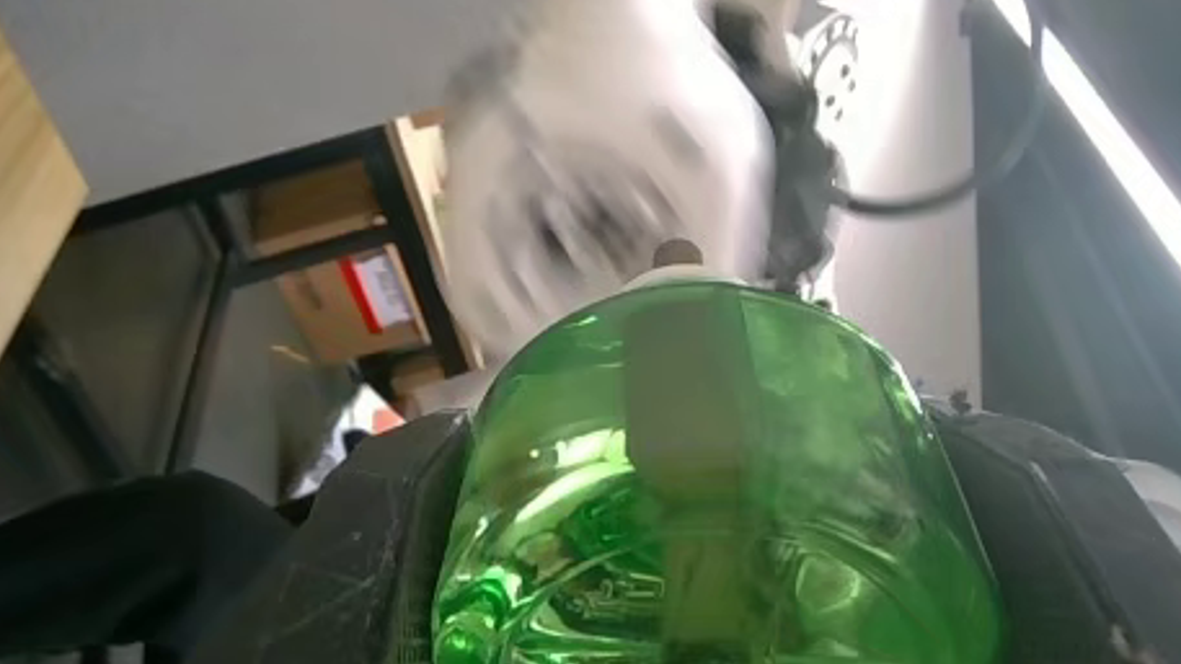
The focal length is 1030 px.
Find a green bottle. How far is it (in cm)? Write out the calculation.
Position in the image: (717, 618)
Edges: (456, 518), (1000, 633)
Apparent span = √((1000 - 456)² + (633 - 518)²) = 556 px
Physical span ≈ 4.2 cm
Depth = focal length · physical span / apparent span = 1030 · 4.2 / 556 = 7.8 cm
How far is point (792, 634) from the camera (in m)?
0.077
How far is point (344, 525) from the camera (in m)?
0.076
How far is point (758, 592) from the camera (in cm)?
7.6
